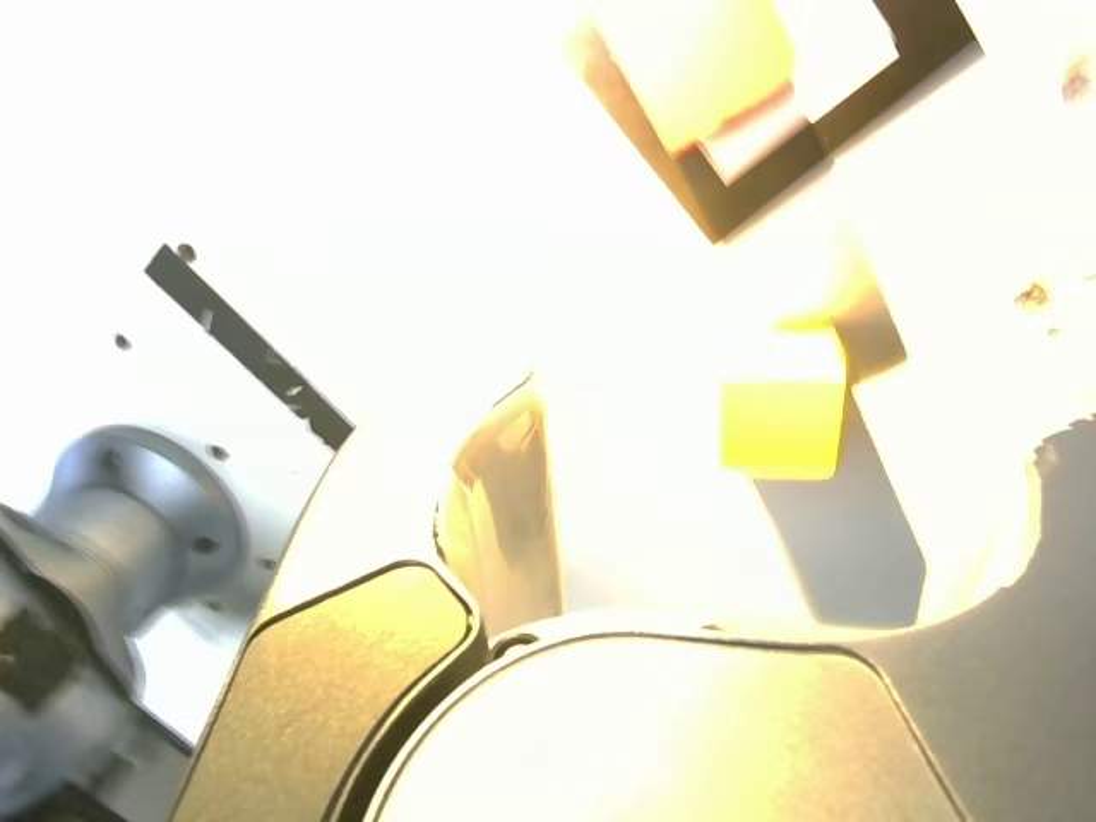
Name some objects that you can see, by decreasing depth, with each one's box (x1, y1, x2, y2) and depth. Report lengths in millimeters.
- black strip: [146, 245, 353, 450]; 288 mm
- yellow cube: [721, 329, 846, 480]; 219 mm
- yellow cube: [593, 0, 795, 154]; 213 mm
- black square frame: [584, 0, 981, 243]; 198 mm

